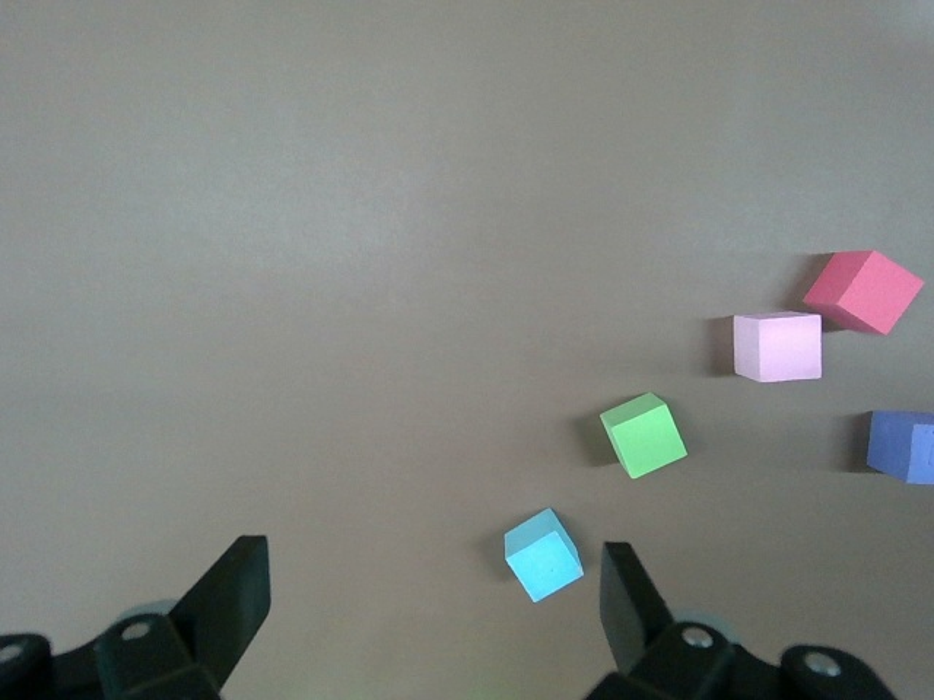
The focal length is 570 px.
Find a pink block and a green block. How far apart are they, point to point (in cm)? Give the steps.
Pink block: pixel (864, 290), depth ≈ 53.6 cm
Green block: pixel (639, 426), depth ≈ 56.3 cm
Difference across the image ≈ 24.7 cm
Depth difference = 56.3 - 53.6 = 2.7 cm
Distance = √(difference across the image² + depth difference²) = √(24.7² + 2.7²) = 24.8 cm
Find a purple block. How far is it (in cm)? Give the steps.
Location: (777, 346)
Opposite edges: (777, 314), (777, 381)
Span in the image = 381 - 314 = 67 px
True span ≈ 6.6 cm
Depth = focal length · true span / span in the image = 570 · 6.6 / 67 = 56.1 cm
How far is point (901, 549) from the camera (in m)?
0.631
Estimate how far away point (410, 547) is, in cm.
65.3
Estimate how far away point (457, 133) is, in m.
0.582
